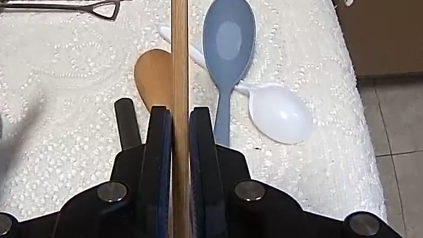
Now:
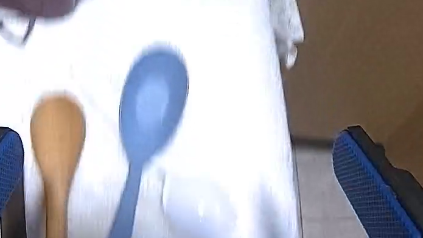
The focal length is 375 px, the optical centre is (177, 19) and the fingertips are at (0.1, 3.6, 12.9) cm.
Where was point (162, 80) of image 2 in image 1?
[233, 22]
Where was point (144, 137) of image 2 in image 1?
[227, 68]
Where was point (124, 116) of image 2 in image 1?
[208, 56]
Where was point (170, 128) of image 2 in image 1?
[246, 57]
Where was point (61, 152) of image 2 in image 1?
[163, 92]
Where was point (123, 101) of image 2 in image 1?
[205, 46]
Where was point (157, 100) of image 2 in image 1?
[233, 39]
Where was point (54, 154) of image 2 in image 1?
[157, 94]
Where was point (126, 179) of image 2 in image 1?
[217, 103]
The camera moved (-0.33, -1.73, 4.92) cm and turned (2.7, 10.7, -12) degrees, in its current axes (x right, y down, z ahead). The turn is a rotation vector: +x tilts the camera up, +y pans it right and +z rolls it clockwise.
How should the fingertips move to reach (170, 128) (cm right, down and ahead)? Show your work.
Match in image 1: (246, 57)
Lens distortion: small
Corrected for the turn = (246, 57) rotated by (-2.7, -10.7, 12) degrees = (165, 80)
Shift in y = 80 - 128 = -48 px
Pixels from centre = 80 - 19 = 61 px
Depth = (focal length * move down - pixels from centre * move ahead) / shift = (375 * (-1.73) - 61 * 4.92) / (-48) = (-648.75 - 300.12) / (-48) = -948.87 / (-48) = 19.8 cm
Right of the camera = (x - centre x) * depth / focal length = (170 - 177) * 19.8 / 375 = -0.4 cm
Down from the camera = (y - centre y) * depth / focal length = (128 - 19) * 19.8 / 375 = 5.8 cm
Offset = (right, down, depth) - fingertips = (-0.4, 5.8, 19.8) - (0.1, 3.6, 12.9) = (-0.5, 2.2, 6.9) cm
If I closed now, would that point be between the fingertips? no
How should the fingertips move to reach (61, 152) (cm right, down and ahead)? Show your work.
Match in image 1: (163, 92)
Lens distortion: too large to triangulate
Depth by eye ≈ 17.0 cm
Right of the camera ≈ -5.7 cm
Down from the camera ≈ 6.6 cm
Offset = (right, down, depth) - fingertips = (-5.7, 6.6, 17.0) - (0.1, 3.6, 12.9) = (-5.8, 3.0, 4.1) cm
If I closed now, would that point be between the fingertips? no
